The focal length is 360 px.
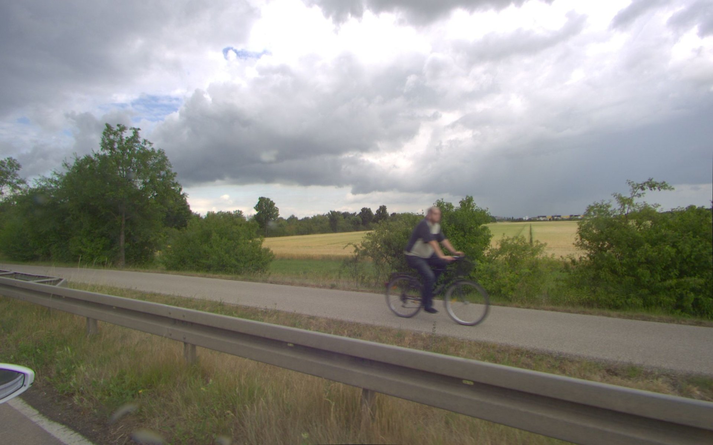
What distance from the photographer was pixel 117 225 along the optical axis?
54.7 feet

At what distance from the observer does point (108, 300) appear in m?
7.30

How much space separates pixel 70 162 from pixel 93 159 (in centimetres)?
332

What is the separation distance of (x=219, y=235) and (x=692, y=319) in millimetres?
13963

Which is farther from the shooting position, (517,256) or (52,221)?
(52,221)

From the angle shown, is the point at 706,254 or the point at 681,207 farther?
the point at 681,207

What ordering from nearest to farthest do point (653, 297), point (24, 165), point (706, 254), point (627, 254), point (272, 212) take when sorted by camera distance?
point (706, 254) < point (653, 297) < point (627, 254) < point (24, 165) < point (272, 212)

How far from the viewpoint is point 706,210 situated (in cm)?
653

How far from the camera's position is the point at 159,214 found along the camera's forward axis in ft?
56.2

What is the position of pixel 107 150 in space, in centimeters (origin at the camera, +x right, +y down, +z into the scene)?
(-1061, -324, 1549)

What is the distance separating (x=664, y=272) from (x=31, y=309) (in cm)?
1097

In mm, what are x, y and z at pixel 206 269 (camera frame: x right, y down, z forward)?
(-5779, 1503, 14018)

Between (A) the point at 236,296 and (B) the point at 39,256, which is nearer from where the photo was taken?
(A) the point at 236,296

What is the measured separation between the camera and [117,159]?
15.5 m

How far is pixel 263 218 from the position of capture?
258ft

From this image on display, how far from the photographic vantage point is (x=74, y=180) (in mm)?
17051

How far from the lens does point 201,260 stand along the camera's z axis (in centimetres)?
1403

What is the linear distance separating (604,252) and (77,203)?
19.6 meters

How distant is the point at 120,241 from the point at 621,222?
18699mm

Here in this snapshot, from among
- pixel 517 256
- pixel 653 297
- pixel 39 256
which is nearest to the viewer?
pixel 653 297

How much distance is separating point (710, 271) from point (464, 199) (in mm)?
5111

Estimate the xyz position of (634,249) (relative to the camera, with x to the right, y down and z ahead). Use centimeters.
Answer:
(568, 40, 746)

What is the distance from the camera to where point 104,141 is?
15185 millimetres
